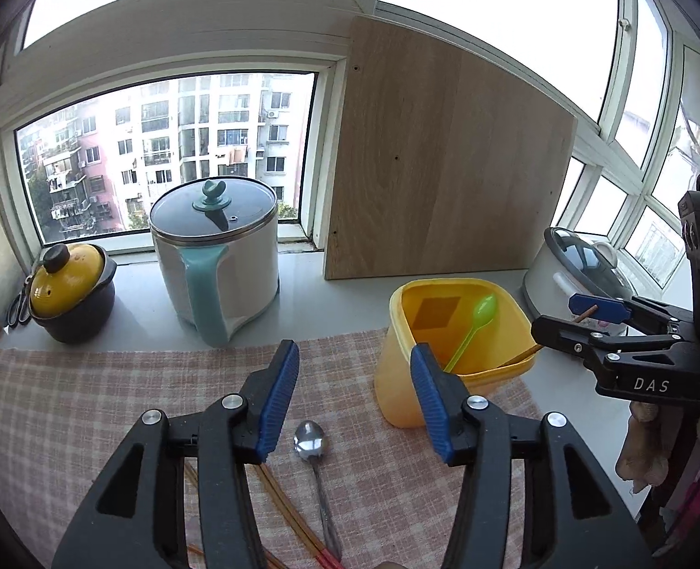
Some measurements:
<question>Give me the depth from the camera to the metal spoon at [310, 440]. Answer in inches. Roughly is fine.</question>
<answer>About 10 in.</answer>
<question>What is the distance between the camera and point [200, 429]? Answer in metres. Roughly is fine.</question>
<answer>Point [200, 429] sits about 0.06 m away.</answer>
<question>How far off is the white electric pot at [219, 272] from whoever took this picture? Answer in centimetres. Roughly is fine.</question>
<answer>Looks like 27 cm.</answer>
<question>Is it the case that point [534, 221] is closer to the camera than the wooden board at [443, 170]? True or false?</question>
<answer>false</answer>
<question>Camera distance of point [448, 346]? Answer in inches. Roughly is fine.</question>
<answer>About 14 in from the camera.</answer>
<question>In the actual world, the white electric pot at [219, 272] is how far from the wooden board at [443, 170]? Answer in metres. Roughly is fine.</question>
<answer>Close to 0.36 m.</answer>
